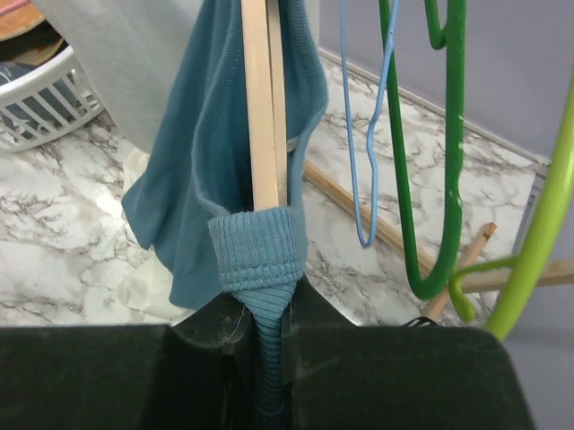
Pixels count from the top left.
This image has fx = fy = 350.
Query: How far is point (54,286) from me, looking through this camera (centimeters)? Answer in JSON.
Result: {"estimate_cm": 52.4}
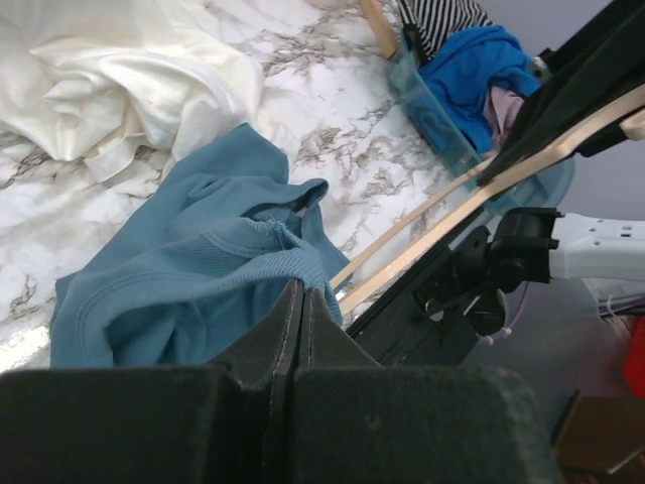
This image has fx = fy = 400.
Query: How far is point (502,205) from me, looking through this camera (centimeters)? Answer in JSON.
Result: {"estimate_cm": 62.2}
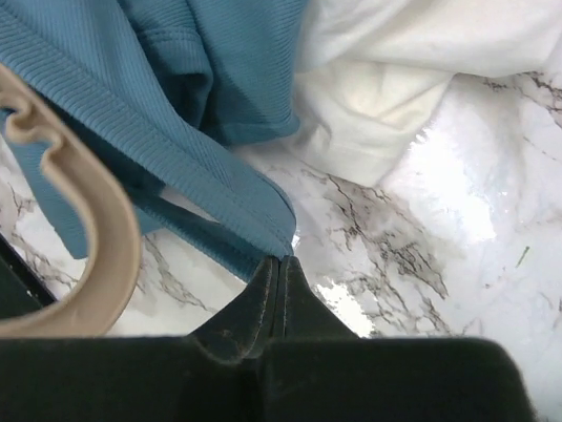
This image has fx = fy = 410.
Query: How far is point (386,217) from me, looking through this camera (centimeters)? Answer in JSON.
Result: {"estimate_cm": 23.4}
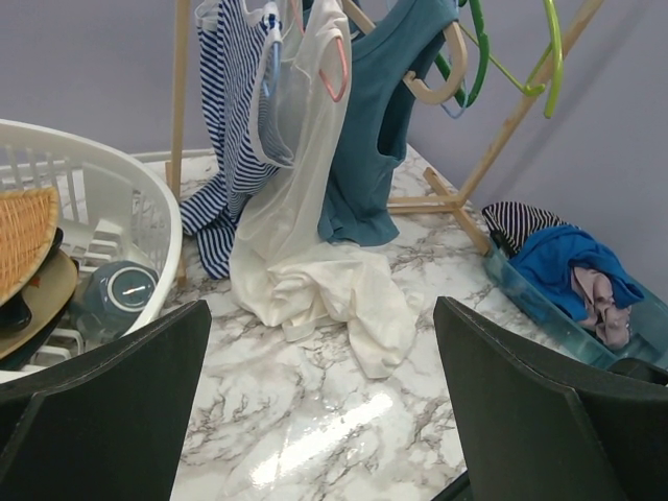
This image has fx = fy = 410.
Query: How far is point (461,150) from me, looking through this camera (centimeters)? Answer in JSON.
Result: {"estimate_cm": 103.6}
